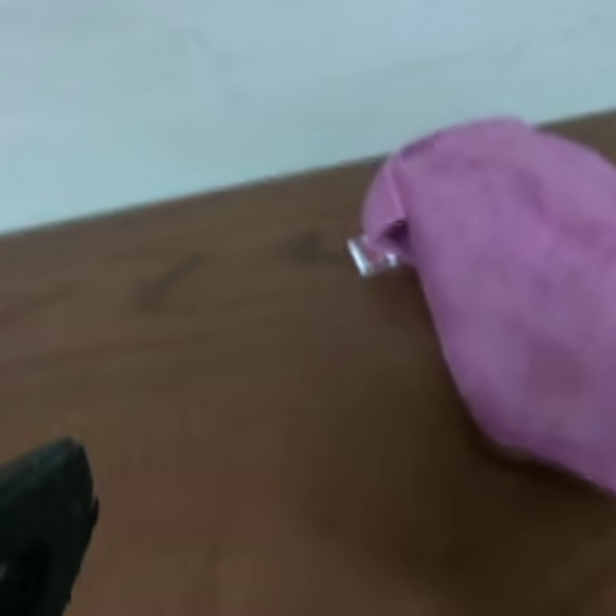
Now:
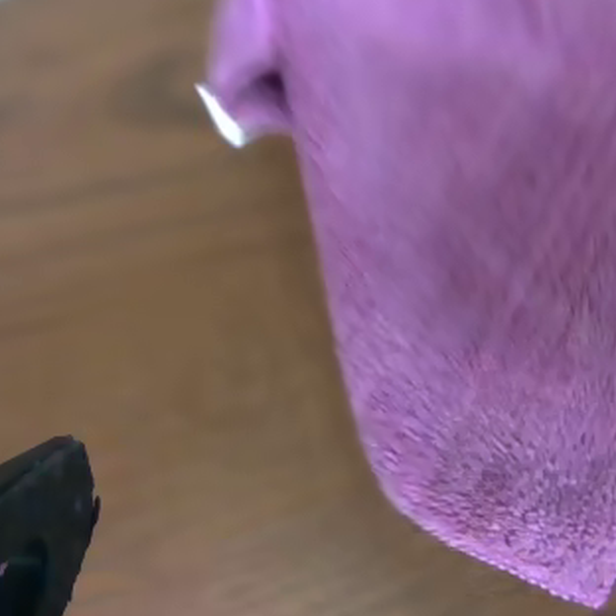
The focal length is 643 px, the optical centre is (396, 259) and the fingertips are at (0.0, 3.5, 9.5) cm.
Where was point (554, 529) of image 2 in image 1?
[595, 450]
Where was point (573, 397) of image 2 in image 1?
[594, 385]
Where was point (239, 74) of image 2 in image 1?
[383, 229]
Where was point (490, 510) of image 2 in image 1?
[557, 440]
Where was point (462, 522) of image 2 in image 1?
[542, 445]
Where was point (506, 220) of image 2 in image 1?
[538, 301]
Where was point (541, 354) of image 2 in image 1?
[572, 365]
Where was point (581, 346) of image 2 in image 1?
[592, 361]
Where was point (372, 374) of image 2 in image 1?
[474, 372]
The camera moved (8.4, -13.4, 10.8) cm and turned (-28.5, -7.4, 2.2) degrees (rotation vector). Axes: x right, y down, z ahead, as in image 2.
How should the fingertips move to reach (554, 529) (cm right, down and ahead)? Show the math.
In image 1: (595, 450)
Lens distortion: small
Without the rotation = (595, 450) rotated by (28.5, 7.4, -2.2) degrees = (688, 114)
Parallax in y = 114 - 529 = -415 px
Pixels from centre = 114 - 259 = -145 px
Depth = (focal length * move down - pixels from centre * move ahead) / parallax = (643 * (-13.4) - (-145) * 10.8) / (-415) = (-8616.2 - (-1566)) / (-415) = -7050.2 / (-415) = 17.0 cm
Right of the camera = (x - centre x) * depth / focal length = (554 - 396) * 17.0 / 643 = 4.2 cm
Down from the camera = (y - centre y) * depth / focal length = (529 - 259) * 17.0 / 643 = 7.1 cm
Offset = (right, down, depth) - fingertips = (4.2, 7.1, 17.0) - (0.0, 3.5, 9.5) = (4.2, 3.6, 7.5) cm
Between the fingers? no
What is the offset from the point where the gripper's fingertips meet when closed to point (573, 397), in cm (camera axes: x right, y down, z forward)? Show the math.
In image 1: (594, 385)
Lens distortion: small
Without the rotation = (594, 385) rotated by (28.5, 7.4, -2.2) degrees = (698, 45)
Parallax in y = 45 - 397 = -352 px
Pixels from centre = 45 - 259 = -214 px
Depth = (focal length * move down - pixels from centre * move ahead) / parallax = (643 * (-13.4) - (-214) * 10.8) / (-352) = (-8616.2 - (-2311.2)) / (-352) = -6305 / (-352) = 17.9 cm
Right of the camera = (x - centre x) * depth / focal length = (573 - 396) * 17.9 / 643 = 4.9 cm
Down from the camera = (y - centre y) * depth / focal length = (397 - 259) * 17.9 / 643 = 3.8 cm
Offset = (right, down, depth) - fingertips = (4.9, 3.8, 17.9) - (0.0, 3.5, 9.5) = (4.9, 0.3, 8.4) cm
Between the fingers? no
